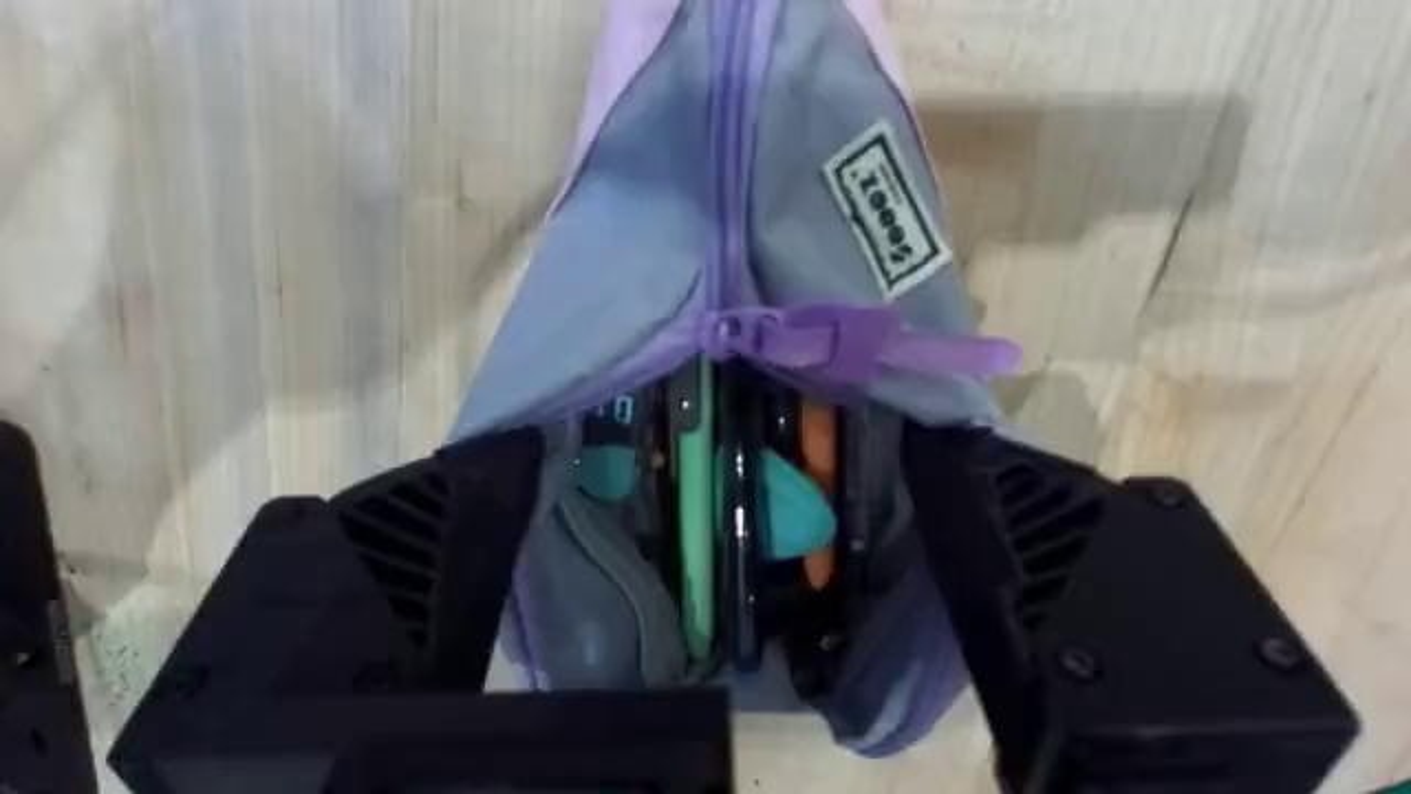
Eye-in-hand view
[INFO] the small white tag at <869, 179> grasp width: 1.9 cm
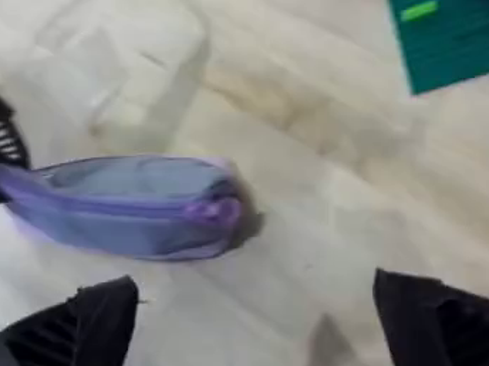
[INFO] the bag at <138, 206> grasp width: 7.4 cm
